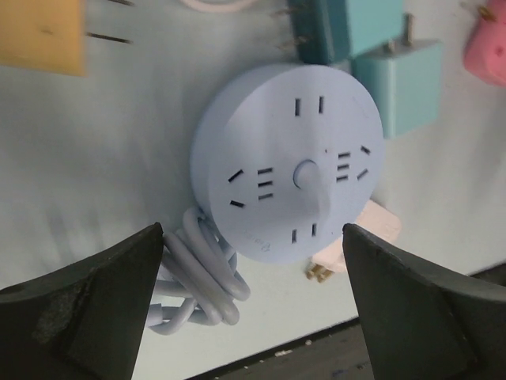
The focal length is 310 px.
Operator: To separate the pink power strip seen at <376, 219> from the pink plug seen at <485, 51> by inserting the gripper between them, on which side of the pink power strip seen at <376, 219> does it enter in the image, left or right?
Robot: right
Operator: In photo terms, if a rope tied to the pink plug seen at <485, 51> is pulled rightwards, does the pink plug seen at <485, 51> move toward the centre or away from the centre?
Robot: away from the centre
